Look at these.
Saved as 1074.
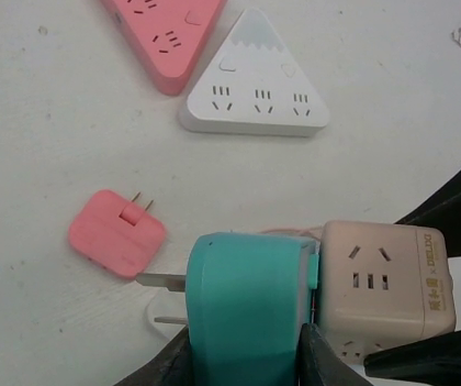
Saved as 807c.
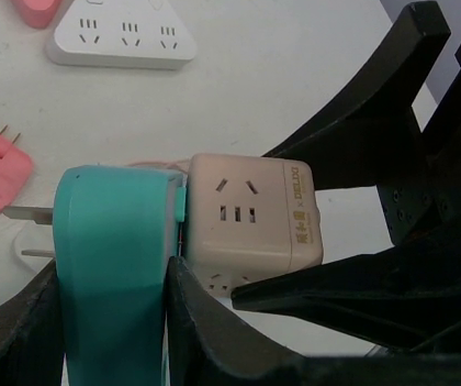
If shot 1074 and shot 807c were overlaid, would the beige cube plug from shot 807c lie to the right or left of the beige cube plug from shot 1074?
left
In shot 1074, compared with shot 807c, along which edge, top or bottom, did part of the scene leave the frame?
bottom
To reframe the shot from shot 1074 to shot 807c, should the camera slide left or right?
right
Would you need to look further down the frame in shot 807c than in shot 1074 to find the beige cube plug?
no
